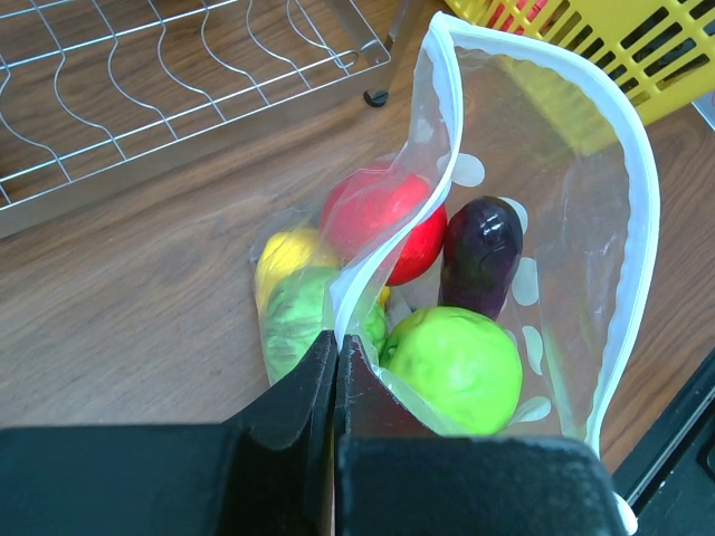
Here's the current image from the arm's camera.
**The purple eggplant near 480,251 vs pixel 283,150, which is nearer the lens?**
the purple eggplant near 480,251

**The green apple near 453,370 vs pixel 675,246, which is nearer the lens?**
the green apple near 453,370

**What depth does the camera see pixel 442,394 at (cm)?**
approximately 21.5 cm

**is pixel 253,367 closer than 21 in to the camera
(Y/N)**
Y

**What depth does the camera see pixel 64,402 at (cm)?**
approximately 29.8 cm

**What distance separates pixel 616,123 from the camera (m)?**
approximately 0.174 m

